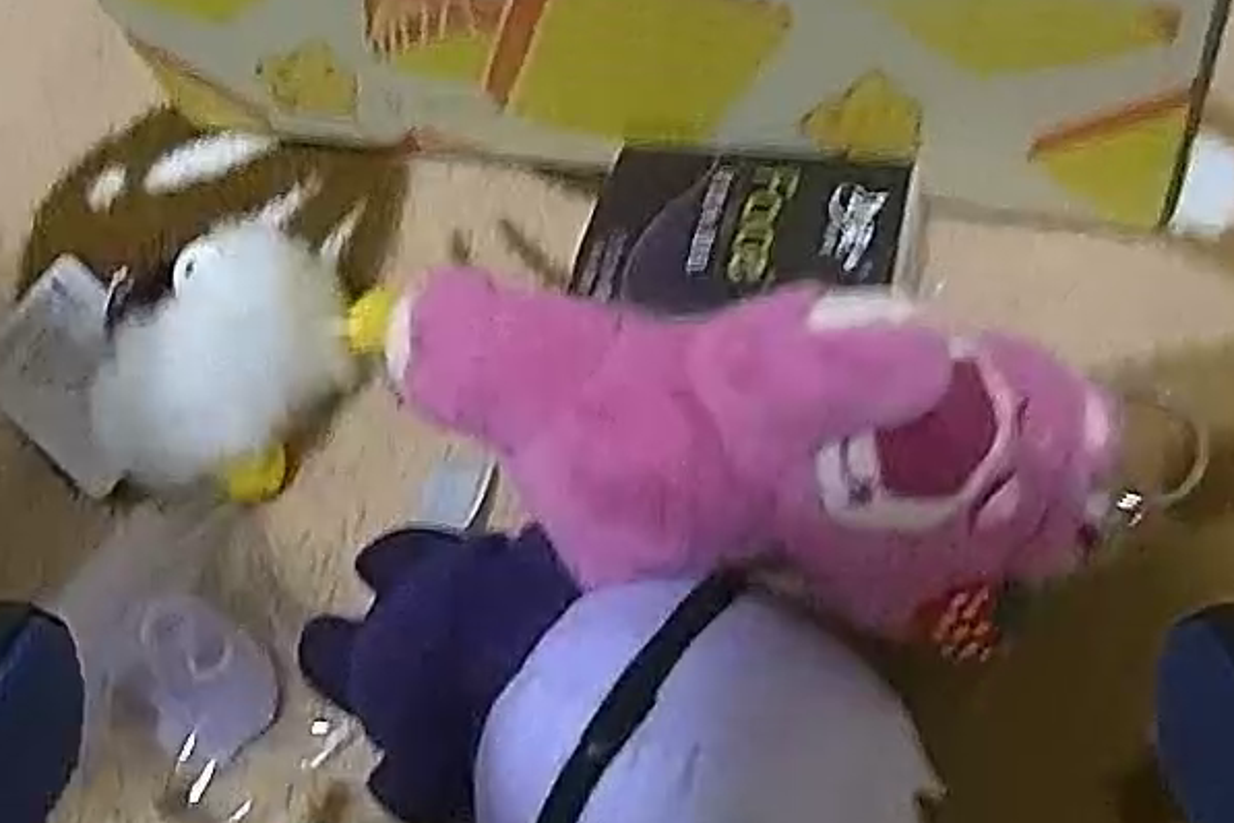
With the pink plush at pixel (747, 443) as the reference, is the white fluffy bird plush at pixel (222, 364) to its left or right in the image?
Left

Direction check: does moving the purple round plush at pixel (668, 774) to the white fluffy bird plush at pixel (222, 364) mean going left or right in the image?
Left

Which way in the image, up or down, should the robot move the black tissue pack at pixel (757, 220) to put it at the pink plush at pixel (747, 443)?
Down

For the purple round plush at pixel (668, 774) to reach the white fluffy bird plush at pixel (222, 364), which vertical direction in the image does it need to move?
Up

